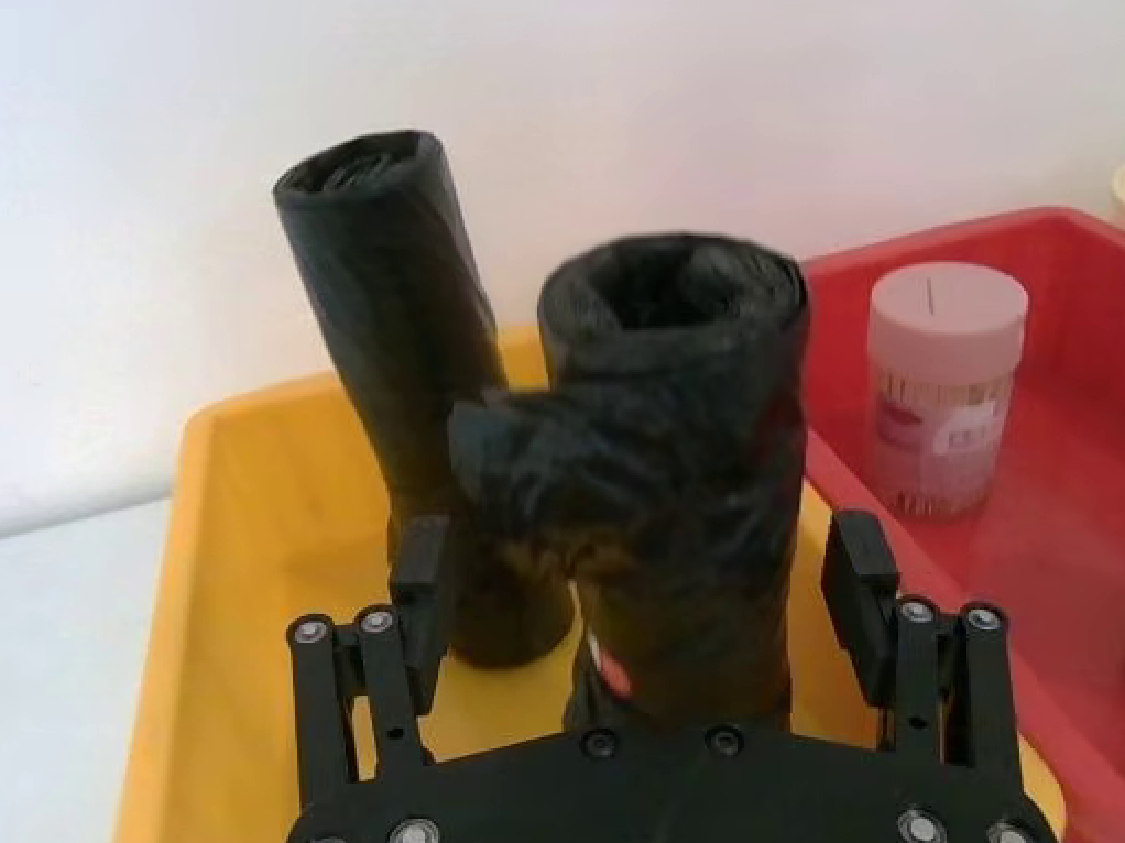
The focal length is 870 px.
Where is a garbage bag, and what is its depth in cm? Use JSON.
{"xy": [373, 219], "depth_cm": 19.6}
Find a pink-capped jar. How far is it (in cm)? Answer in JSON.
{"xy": [945, 318], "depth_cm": 28.8}
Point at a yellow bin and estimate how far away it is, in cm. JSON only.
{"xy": [278, 498], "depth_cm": 34.5}
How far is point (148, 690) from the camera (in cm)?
21.2
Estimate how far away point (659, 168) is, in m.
0.366
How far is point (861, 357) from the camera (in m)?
0.379
